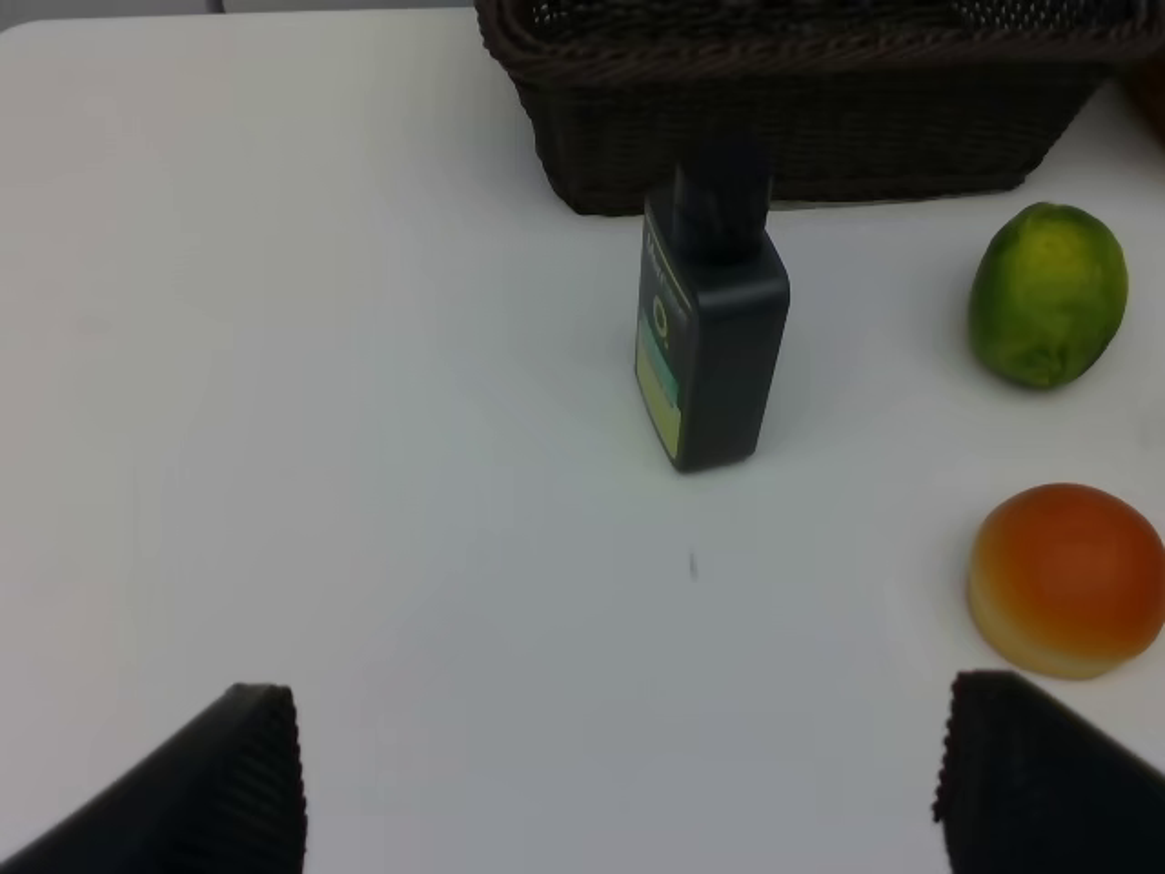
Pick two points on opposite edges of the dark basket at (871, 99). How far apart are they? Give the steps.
Real size ~ 24.0 cm
Endpoints: (525, 107), (1080, 107)
Apparent size = 1080 - 525 = 555 px
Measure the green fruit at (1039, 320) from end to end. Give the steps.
Real size ~ 7.1 cm
Endpoints: (1015, 381), (1083, 212)
Apparent size = sqrt((1083 - 1015)**2 + (381 - 212)**2) = 182 px
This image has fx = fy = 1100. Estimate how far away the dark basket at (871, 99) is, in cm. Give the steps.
Depth = focal length * real size / apparent size = 1100 * 24.0 / 555 = 47.6 cm
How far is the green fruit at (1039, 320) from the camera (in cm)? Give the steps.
Depth = focal length * real size / apparent size = 1100 * 7.1 / 182 = 42.9 cm
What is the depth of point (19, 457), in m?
0.435
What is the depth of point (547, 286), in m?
0.498
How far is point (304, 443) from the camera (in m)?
0.443
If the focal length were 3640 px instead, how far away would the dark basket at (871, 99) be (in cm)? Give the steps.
Depth = focal length * real size / apparent size = 3640 * 24.0 / 555 = 157.4 cm
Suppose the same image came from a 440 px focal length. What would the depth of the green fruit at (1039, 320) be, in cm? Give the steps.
Depth = focal length * real size / apparent size = 440 * 7.1 / 182 = 17.2 cm
